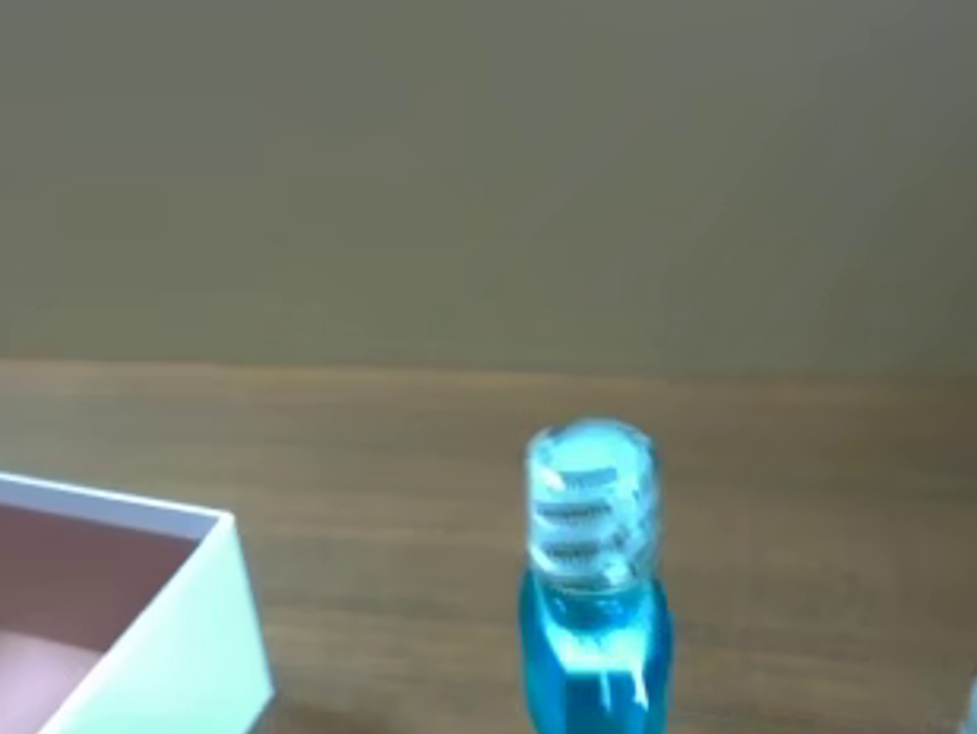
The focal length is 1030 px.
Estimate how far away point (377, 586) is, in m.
0.479
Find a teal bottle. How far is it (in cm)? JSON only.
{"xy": [596, 602], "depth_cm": 24.8}
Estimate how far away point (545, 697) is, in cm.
25.6
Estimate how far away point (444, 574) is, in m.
0.485
